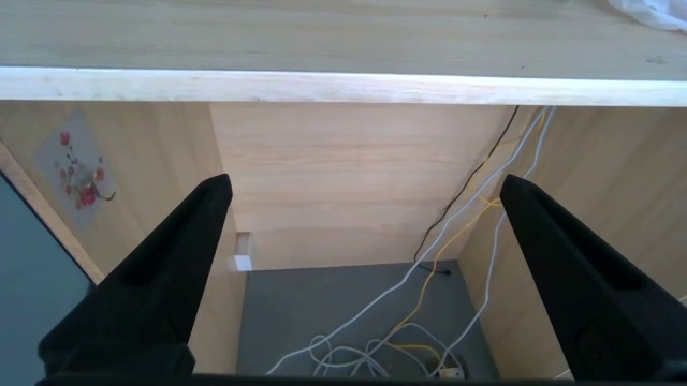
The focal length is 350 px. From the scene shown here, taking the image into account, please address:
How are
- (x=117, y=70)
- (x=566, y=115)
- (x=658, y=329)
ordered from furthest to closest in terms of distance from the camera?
1. (x=566, y=115)
2. (x=117, y=70)
3. (x=658, y=329)

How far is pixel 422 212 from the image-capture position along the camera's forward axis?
3.196 ft

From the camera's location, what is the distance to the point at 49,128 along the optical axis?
0.239 m

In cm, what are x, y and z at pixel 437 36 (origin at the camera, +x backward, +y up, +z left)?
(-21.2, 10.1, -5.7)

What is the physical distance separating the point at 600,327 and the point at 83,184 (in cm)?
32.7

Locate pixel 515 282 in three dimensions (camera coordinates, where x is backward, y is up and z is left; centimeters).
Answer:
(-87.8, -19.4, -42.9)

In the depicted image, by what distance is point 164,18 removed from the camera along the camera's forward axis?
0.682 feet

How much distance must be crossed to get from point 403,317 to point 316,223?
0.379 meters

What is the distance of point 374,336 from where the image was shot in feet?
3.266

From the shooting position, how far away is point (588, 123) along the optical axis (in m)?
0.645

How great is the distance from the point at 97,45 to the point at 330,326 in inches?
36.34

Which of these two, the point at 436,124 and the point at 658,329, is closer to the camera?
the point at 658,329

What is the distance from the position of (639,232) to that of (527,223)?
632 mm

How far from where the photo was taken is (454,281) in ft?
3.629

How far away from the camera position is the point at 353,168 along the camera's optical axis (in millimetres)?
816

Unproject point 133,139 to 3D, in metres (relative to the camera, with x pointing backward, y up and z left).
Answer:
(-0.352, 0.065, 0.208)

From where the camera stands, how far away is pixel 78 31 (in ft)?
0.620

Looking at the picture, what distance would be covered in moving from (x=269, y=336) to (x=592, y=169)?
0.846 m

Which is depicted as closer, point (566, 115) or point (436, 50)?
point (436, 50)

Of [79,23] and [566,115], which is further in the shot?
[566,115]

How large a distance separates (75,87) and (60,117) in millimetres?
109

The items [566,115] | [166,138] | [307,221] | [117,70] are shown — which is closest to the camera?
[117,70]

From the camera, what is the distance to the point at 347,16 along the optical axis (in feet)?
0.729
